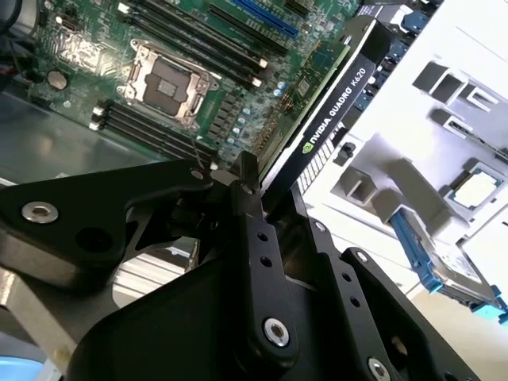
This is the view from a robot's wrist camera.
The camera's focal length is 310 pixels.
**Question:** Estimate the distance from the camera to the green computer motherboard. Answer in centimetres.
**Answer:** Around 35.0 cm

